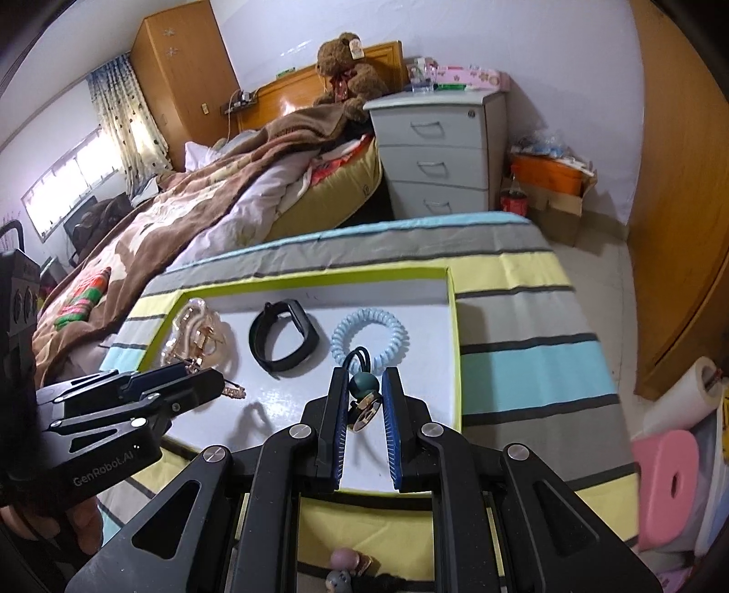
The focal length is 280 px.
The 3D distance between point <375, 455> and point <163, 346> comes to 23.5 cm.
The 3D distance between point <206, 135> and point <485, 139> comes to 191.8 cm.
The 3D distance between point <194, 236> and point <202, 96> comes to 174.8 cm.
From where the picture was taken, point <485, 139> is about 65.2 cm away.
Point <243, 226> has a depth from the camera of 60.6 cm.
